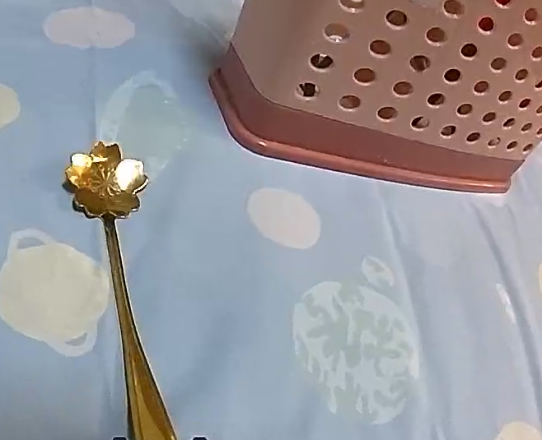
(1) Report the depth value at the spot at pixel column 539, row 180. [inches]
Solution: The depth is 12.8 inches.
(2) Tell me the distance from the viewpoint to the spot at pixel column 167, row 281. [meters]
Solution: The spot at pixel column 167, row 281 sits about 0.152 meters away.
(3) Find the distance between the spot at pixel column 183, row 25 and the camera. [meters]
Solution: The depth is 0.265 meters.
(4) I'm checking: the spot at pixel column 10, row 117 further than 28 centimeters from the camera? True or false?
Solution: false
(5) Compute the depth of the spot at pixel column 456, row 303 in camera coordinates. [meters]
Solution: Close to 0.201 meters.
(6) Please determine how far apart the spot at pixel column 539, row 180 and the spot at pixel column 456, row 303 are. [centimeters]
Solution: About 18.1 centimeters.
